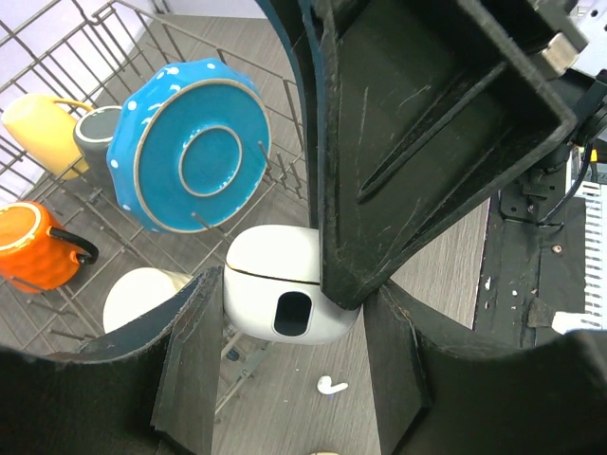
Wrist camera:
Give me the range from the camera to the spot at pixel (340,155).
Approximately 10.2 centimeters.

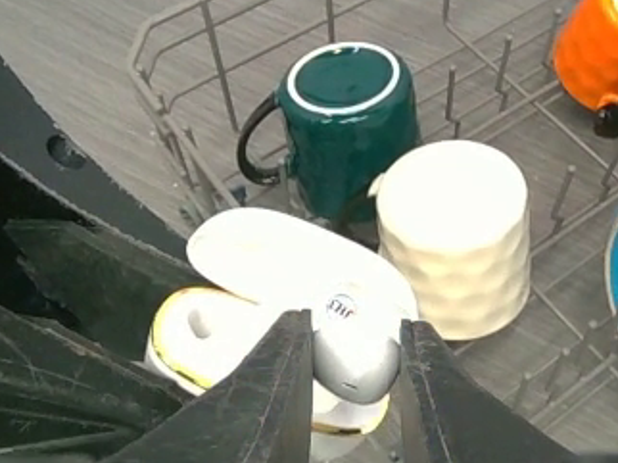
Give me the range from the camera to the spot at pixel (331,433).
Approximately 15.7 centimeters.

